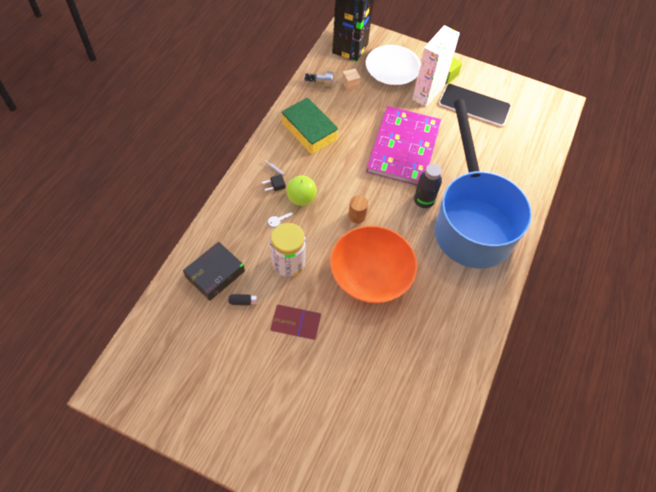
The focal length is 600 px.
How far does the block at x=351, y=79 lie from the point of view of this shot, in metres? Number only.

1.38

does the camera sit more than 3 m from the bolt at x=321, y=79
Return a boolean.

false

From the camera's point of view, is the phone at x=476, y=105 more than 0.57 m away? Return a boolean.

true

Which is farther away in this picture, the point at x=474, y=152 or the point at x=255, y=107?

point at x=255, y=107

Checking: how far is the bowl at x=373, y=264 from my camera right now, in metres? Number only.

1.17

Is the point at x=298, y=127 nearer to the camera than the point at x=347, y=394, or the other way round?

point at x=347, y=394

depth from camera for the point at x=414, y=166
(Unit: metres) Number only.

1.28

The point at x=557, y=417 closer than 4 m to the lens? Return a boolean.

true

